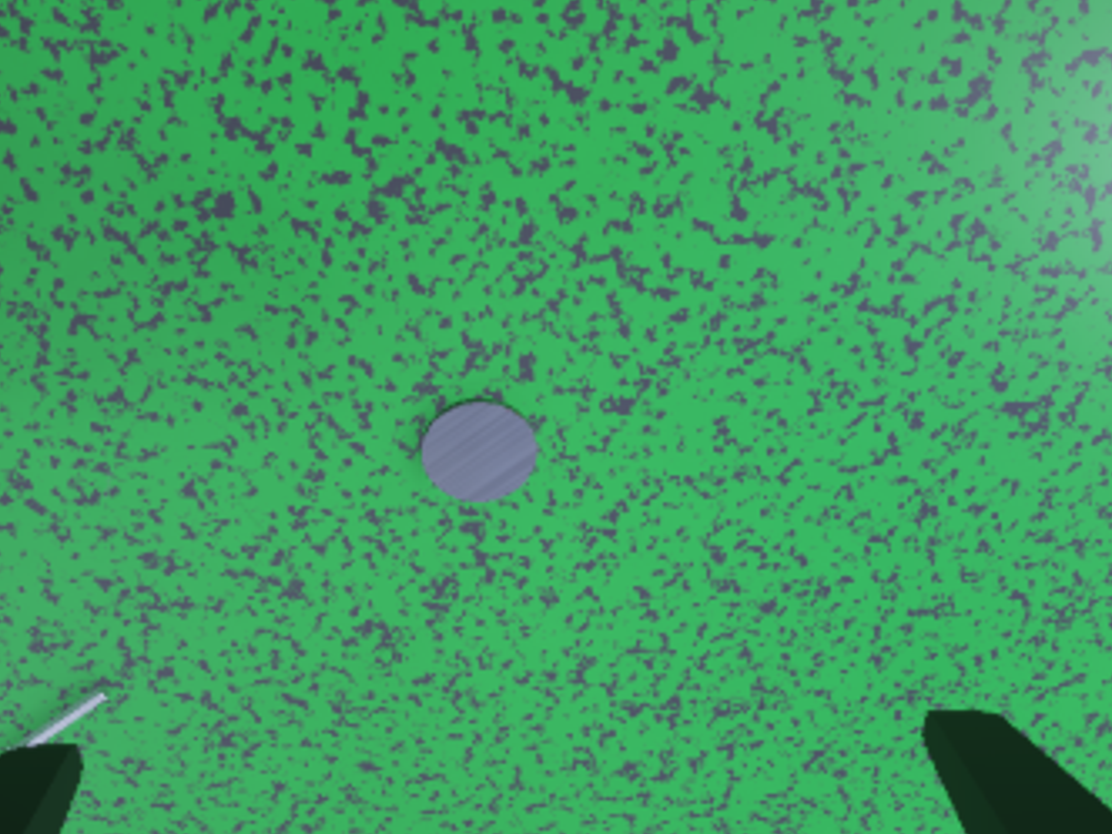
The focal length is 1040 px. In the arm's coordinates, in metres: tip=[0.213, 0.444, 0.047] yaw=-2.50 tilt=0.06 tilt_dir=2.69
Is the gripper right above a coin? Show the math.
Coin: at (480, 450)
Spot straight below the gripper: (483, 432)
Offset right in the image ≈ -0.001 m
Offset up in the image ≈ -0.004 m
Image right, in the arm's axes = (cos(yaw), sin(yaw)) = (cos(-2.50), sin(-2.50)) = (-0.801, -0.598)
Image up, in the arm's axes = (-sin(yaw), cos(yaw)) = (0.598, -0.801)
Move = offset right × image right + offset up × image up = -0.001 × (-0.801, -0.598) + (-0.004) × (0.598, -0.801) = (-0.002, 0.004) m
Target = tip + move = (0.213, 0.444) + (-0.002, 0.004) = (0.211, 0.448) m
Distance to move = √((-0.002)² + 0.004²) = 0.004 m
Lined up (within 0.02 m)? 0.004 < 0.02, so yes
